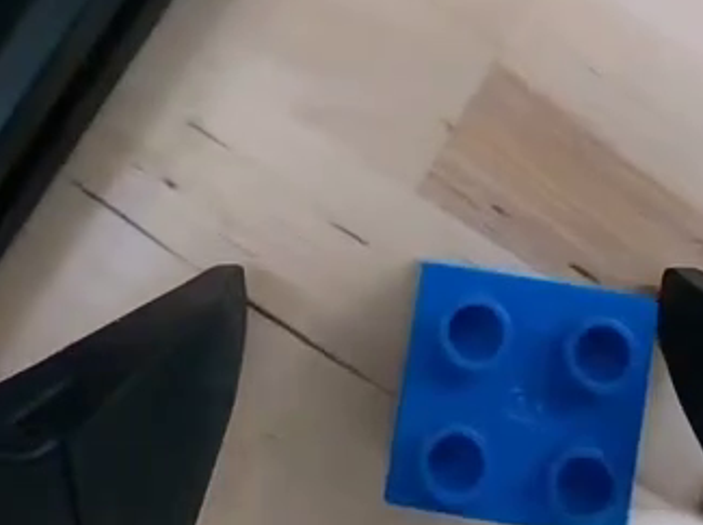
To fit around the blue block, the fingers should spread 3cm.
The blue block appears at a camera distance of 9cm.
